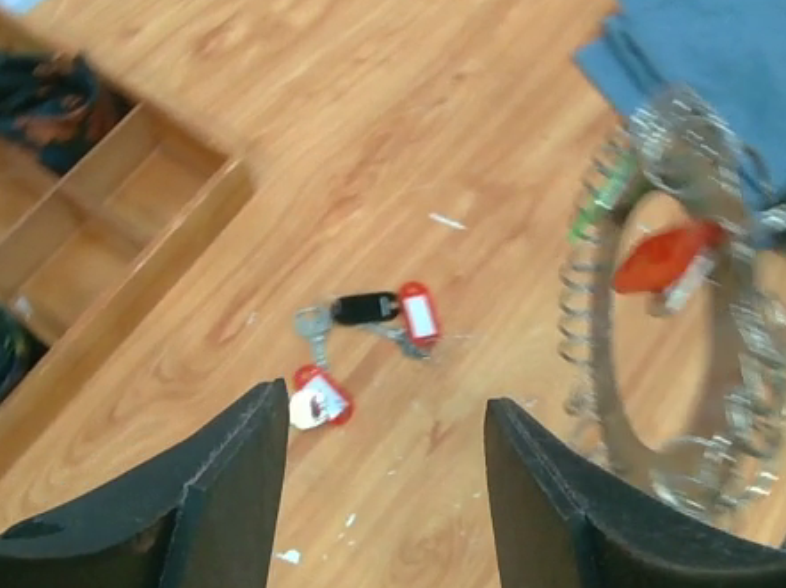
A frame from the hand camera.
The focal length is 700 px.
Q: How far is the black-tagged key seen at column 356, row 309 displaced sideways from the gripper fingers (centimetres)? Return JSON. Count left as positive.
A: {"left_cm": 2.3}
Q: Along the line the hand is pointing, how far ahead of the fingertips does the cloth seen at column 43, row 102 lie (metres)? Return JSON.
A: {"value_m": 0.337}
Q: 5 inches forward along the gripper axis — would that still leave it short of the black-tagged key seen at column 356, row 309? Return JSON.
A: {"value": true}
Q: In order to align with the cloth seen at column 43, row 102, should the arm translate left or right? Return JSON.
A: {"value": "left"}
